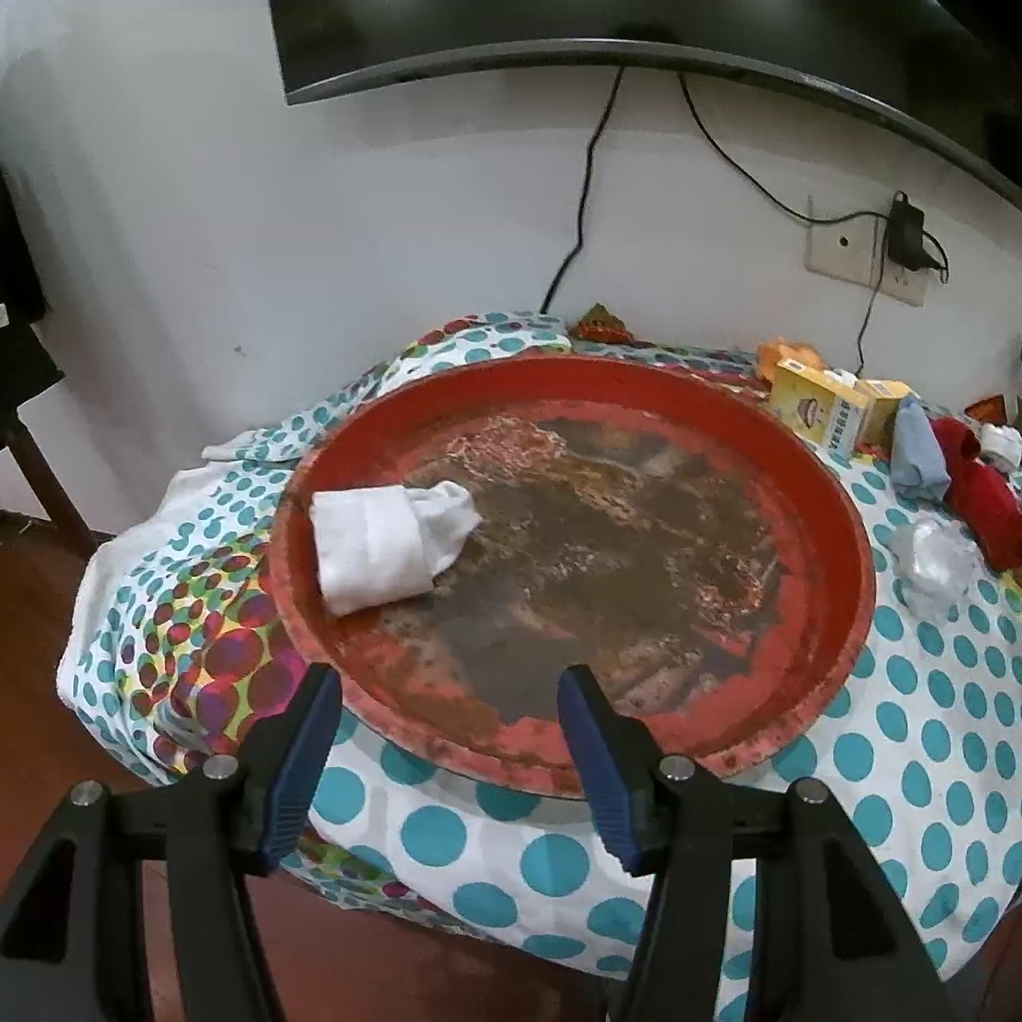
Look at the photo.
[request] open gripper how much for the white cloth at pixel (384,541)? Give it in mm.
[reply] around 75 mm
[request] Determine the distance from the red tray at pixel (659,537) to the white cloth at pixel (384,541). Give it in mm.
[reply] around 154 mm
